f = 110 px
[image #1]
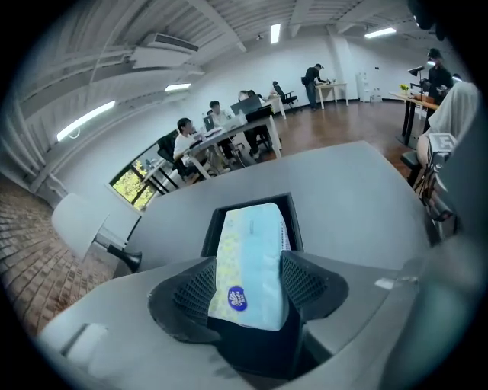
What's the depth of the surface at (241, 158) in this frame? 2.04 meters
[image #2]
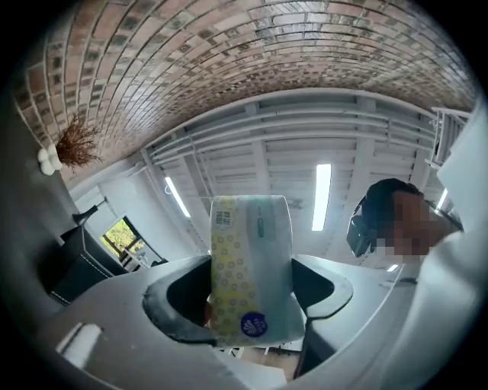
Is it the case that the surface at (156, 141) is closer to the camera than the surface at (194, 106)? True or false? False
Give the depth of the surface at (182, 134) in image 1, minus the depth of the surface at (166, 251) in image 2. -1.66 meters
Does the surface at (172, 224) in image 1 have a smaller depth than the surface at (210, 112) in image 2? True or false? True
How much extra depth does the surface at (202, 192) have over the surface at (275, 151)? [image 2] 0.94 meters
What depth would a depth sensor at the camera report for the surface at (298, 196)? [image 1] 0.25 meters
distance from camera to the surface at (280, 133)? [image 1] 2.14 meters
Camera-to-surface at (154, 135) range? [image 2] 1.45 meters
